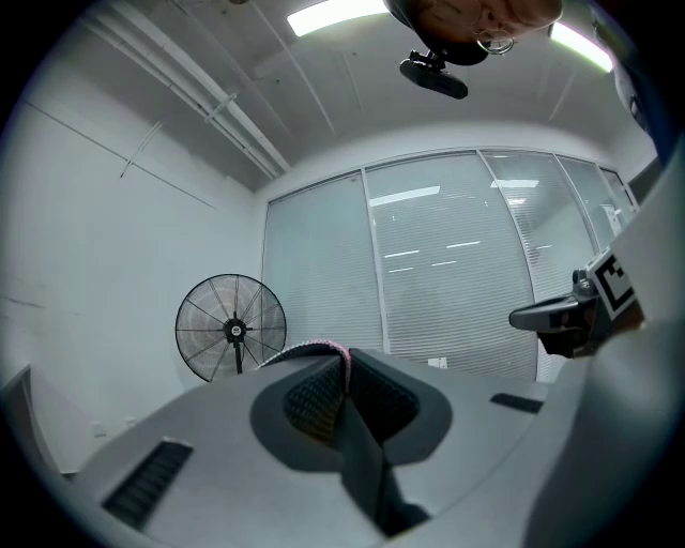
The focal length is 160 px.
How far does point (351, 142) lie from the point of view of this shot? approximately 141.2 centimeters
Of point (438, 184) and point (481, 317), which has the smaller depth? point (481, 317)
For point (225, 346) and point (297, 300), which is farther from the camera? point (297, 300)
